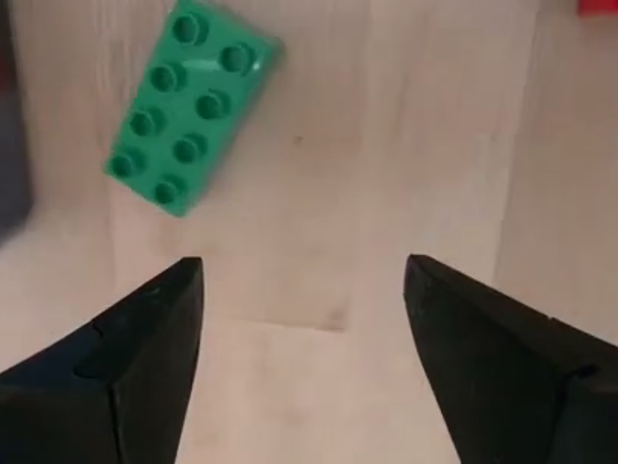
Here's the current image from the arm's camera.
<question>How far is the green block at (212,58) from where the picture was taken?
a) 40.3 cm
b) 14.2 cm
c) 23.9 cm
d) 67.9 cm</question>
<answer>b</answer>
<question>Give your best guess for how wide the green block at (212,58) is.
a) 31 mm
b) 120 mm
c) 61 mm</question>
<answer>a</answer>
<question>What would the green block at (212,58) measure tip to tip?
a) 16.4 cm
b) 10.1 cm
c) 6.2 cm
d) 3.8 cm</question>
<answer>c</answer>
